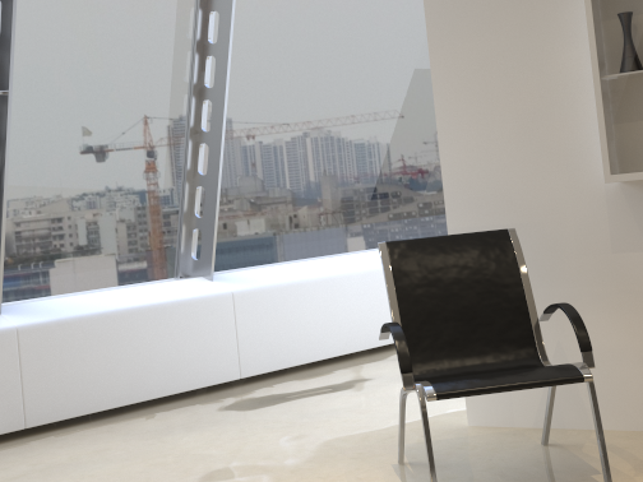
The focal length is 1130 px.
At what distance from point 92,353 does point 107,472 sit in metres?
1.50

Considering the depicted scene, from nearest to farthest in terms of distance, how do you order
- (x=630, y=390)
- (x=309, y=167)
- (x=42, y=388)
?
(x=630, y=390), (x=42, y=388), (x=309, y=167)

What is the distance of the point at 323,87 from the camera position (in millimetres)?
8352

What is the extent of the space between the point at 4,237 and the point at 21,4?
4.48ft

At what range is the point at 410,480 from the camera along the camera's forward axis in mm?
4681

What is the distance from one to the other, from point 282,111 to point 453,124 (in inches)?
111

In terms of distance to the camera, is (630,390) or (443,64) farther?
(443,64)

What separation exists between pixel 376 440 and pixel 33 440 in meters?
2.09

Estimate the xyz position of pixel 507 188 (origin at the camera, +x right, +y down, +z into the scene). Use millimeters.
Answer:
(883, -252, 5360)

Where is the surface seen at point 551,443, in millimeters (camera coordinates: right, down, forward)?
(1015, 886, 5053)

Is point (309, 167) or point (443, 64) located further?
point (309, 167)

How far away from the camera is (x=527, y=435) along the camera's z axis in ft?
17.2

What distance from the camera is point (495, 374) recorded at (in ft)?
14.1

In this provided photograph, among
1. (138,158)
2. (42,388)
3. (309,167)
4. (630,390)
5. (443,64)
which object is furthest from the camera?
(309,167)

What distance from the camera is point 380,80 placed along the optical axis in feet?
28.7

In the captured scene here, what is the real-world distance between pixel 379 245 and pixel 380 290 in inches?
136

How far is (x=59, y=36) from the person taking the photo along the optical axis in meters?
6.80

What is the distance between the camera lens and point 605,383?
5.17 meters

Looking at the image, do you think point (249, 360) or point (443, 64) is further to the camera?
point (249, 360)

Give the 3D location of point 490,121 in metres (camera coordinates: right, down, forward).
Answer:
(0.81, -0.57, 5.37)

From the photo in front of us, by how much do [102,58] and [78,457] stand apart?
2527mm

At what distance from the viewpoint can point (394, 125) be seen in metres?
8.96

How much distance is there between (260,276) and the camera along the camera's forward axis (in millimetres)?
7907
